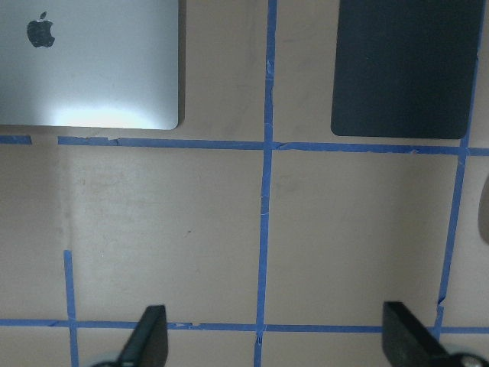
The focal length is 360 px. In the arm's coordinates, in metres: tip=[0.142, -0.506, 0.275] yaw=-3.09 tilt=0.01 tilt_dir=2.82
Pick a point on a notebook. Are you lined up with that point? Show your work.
Notebook: pixel (92, 62)
Where the gripper would land: (253, 204)
Error right in the picture ≈ -0.179 m
Error up in the picture ≈ 0.169 m
Picture right, in the arm's axes = (cos(yaw), sin(yaw)) = (cos(-3.09), sin(-3.09)) = (-0.999, -0.052)
Picture up, in the arm's axes = (-sin(yaw), cos(yaw)) = (0.052, -0.999)
Move = error right × picture right + error up × picture up = -0.179 × (-0.999, -0.052) + 0.169 × (0.052, -0.999) = (0.188, -0.160) m
New position = tip + move = (0.142, -0.506) + (0.188, -0.160) = (0.330, -0.666) m
Distance to move = √(0.188² + (-0.160)²) = 0.247 m
Lined up (within 0.02 m)? 0.247 ≥ 0.02, so no
